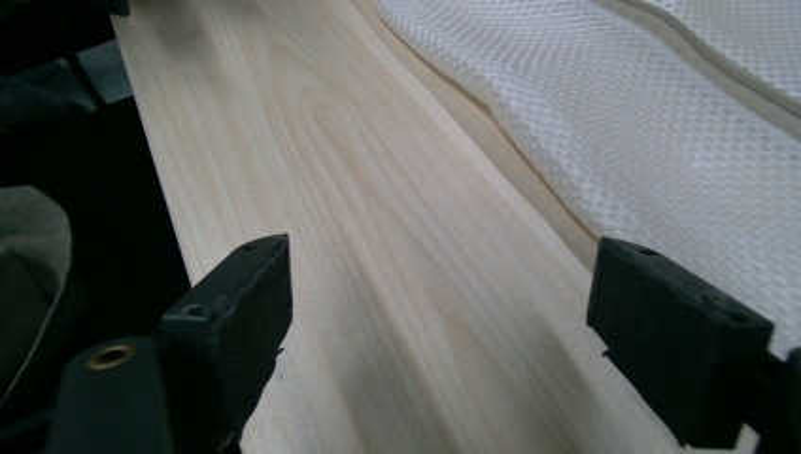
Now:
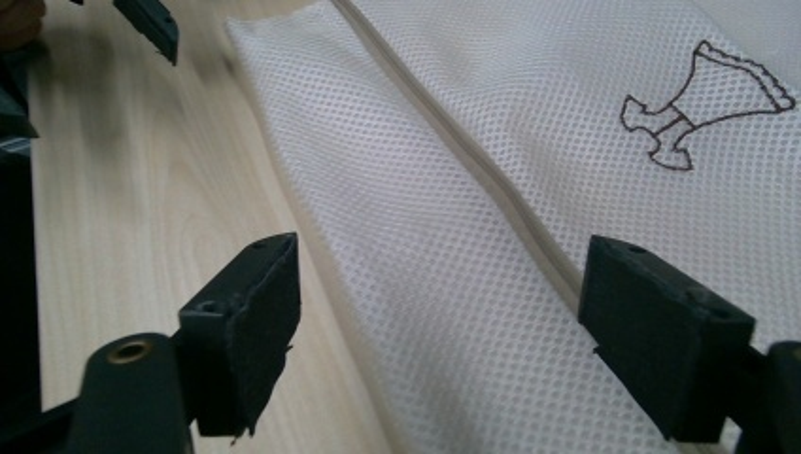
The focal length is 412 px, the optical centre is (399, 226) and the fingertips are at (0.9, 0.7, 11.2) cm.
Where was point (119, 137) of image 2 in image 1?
[198, 37]
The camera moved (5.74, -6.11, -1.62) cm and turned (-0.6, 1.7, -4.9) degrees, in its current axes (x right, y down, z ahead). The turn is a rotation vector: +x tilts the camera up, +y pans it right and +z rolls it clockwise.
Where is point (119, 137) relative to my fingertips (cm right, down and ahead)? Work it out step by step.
In image 1: (198, 37)
Lens distortion: small
Without the rotation = (198, 37) rotated by (0.6, -1.7, 4.9) degrees = (199, 12)
Disparity in y = 12 − 137 = -125 px
Pixels from centre = 12 − 226 = -214 px
Depth = (focal length × move down − pixels from centre × move ahead) ÷ disparity = (412 × (-6.11) − (-214) × (-1.62)) ÷ (-125) = (-2517.32 − 346.68) ÷ (-125) = -2864 ÷ (-125) = 22.9 cm
Right of the camera ≈ -15.7 cm
Down from the camera ≈ -5.1 cm
From the fingertips = (right, down, depth) − fingertips = (-15.7, -5.1, 22.9) − (0.9, 0.7, 11.2) = (-16.6, -5.8, 11.7) cm
Between the fingers? no
